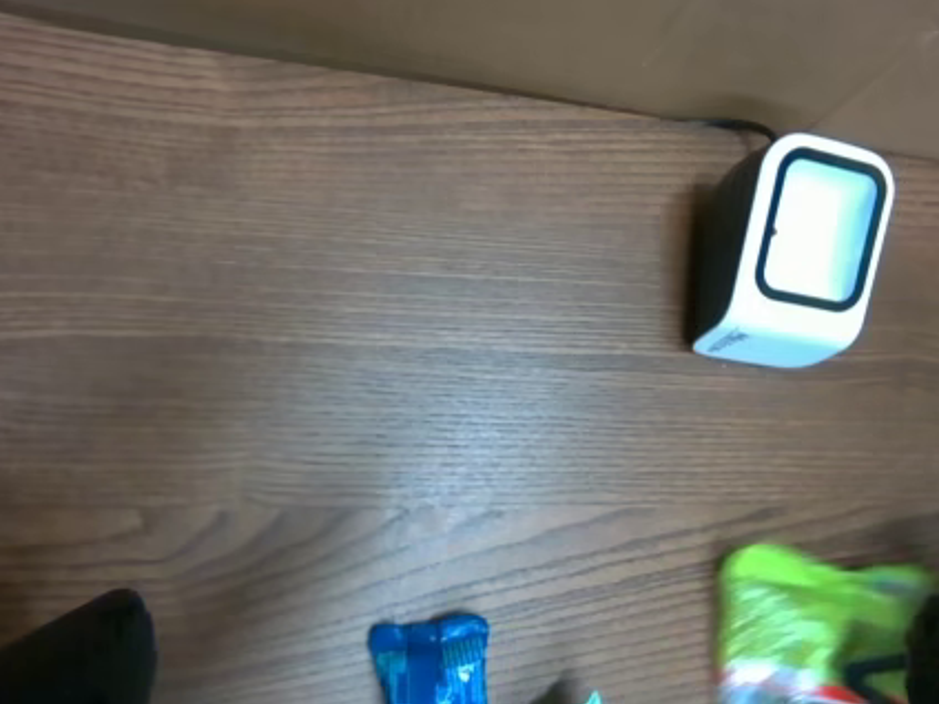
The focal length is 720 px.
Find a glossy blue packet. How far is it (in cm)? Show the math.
Location: (426, 654)
Edge pixels: (387, 696), (484, 694)
Span in the image = √((484 - 387)² + (696 - 694)²) = 97 px
Physical span ≈ 4.9 cm
Distance = focal length × physical span / span in the image = 720 × 4.9 / 97 = 36.4 cm
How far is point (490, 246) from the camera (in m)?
0.43
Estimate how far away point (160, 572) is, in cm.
35.9
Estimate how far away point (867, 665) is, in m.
0.44
